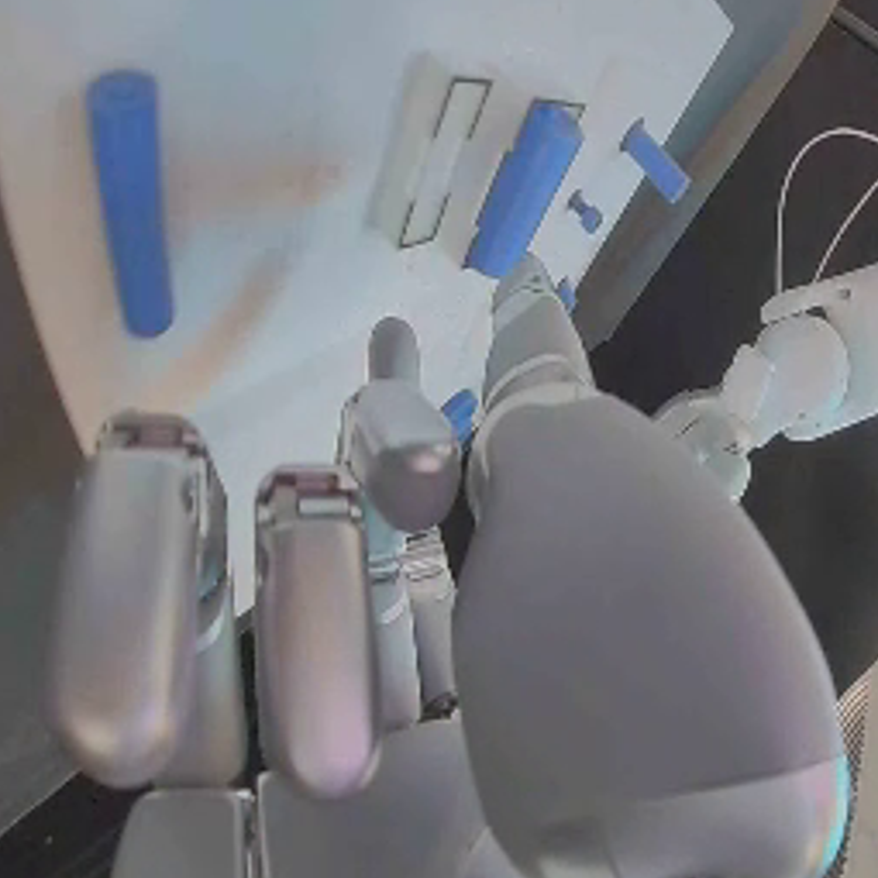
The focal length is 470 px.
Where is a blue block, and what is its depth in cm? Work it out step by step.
Location: (528, 180)
Opposite edges: (483, 269), (563, 109)
Apparent size = sqrt((563 - 483)**2 + (269 - 109)**2) = 179 px
Real size ~ 6.2 cm
Distance = focal length * real size / apparent size = 470 * 6.2 / 179 = 16.3 cm
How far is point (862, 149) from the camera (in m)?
0.537
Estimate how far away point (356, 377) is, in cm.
22.6
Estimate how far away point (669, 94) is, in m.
0.267
